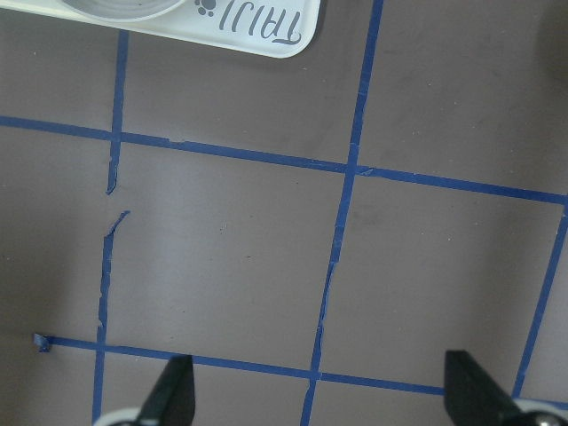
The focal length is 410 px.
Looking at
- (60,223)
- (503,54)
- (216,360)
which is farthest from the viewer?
(216,360)

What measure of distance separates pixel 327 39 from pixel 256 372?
1.202 ft

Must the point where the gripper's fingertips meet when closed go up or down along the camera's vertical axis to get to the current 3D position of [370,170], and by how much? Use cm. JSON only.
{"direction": "up", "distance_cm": 10.1}

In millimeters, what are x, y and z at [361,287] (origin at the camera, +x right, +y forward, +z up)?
(83, 453, -82)

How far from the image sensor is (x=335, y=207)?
1.431 ft

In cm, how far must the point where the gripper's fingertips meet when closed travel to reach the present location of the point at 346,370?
33.9

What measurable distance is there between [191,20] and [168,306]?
297 mm

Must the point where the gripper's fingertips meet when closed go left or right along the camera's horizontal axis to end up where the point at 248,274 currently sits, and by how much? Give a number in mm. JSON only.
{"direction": "left", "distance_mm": 53}

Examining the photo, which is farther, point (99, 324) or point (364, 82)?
point (99, 324)

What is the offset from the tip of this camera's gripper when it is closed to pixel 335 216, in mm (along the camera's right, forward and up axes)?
(40, 278, 53)

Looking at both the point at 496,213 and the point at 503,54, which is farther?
the point at 496,213

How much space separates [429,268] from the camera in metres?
0.449

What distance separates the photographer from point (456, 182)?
431 millimetres

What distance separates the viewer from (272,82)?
0.413 metres

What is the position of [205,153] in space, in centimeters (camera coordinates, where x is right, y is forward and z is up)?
(-8.3, 42.4, 6.2)

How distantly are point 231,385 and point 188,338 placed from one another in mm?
75

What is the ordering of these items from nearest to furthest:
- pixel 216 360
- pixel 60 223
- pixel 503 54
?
pixel 503 54
pixel 60 223
pixel 216 360

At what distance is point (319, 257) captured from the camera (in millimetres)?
447

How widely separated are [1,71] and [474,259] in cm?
52.6

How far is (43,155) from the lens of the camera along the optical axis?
422 millimetres

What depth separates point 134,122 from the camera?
41.7cm

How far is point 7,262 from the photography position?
0.444m

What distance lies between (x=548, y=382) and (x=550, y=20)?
1.290 ft

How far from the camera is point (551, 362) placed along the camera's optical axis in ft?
1.539

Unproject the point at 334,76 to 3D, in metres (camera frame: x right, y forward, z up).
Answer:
(0.048, 0.411, 0.136)

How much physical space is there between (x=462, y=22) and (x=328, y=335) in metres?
0.351

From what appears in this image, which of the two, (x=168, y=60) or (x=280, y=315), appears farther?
(x=280, y=315)
